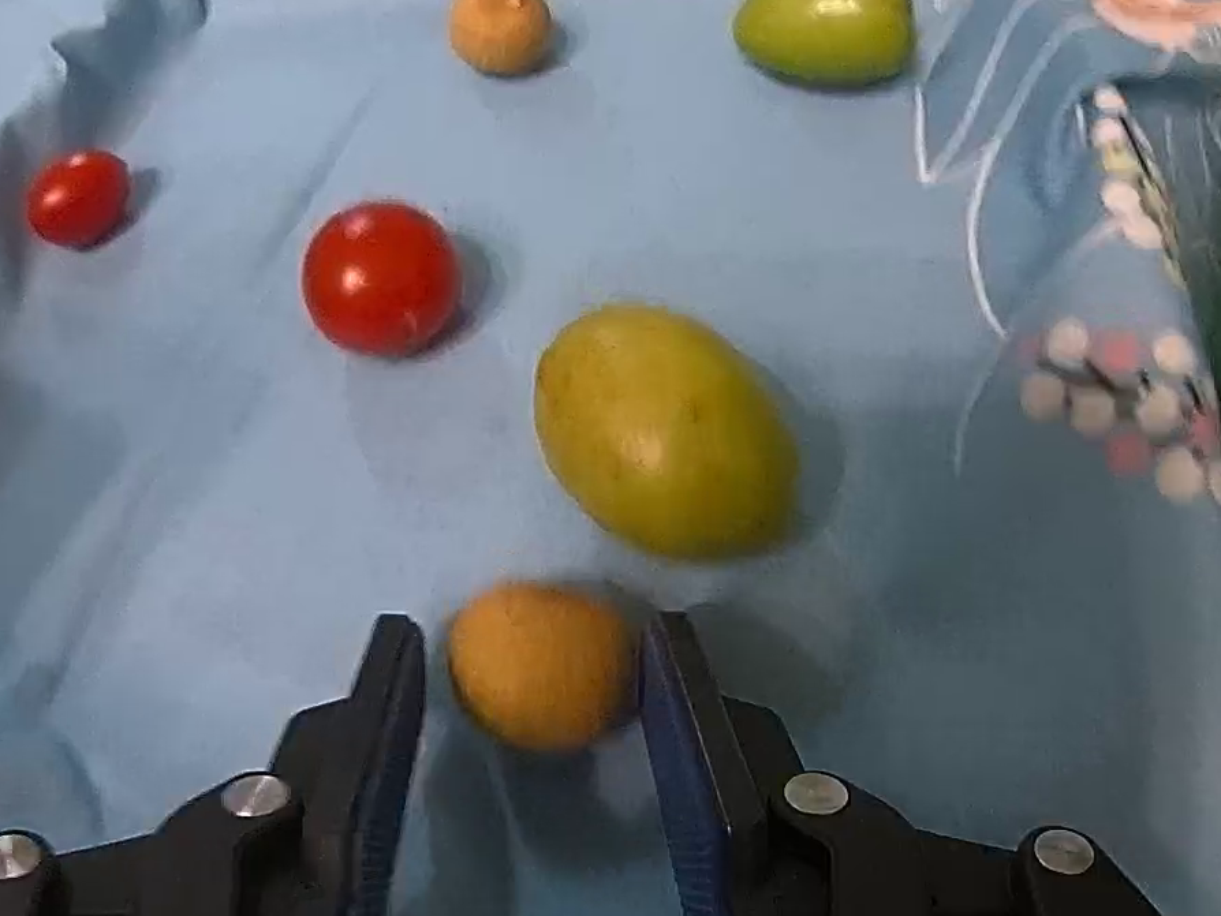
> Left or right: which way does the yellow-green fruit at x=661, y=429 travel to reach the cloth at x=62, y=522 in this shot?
left
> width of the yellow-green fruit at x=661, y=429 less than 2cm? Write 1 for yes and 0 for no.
0
